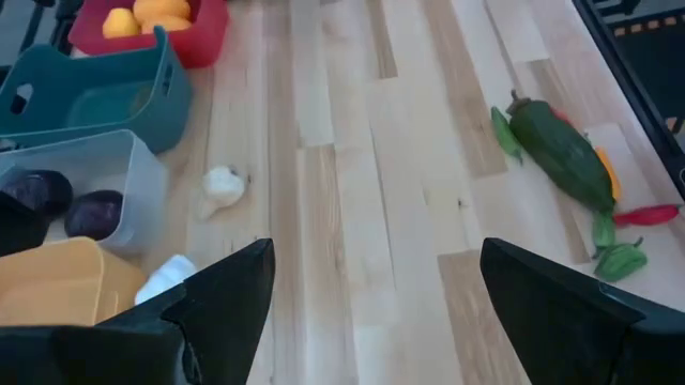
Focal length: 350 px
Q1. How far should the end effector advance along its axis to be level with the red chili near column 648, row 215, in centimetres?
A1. 18.7 cm

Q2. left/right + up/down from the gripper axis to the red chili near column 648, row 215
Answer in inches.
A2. right: 10.2 in and down: 2.6 in

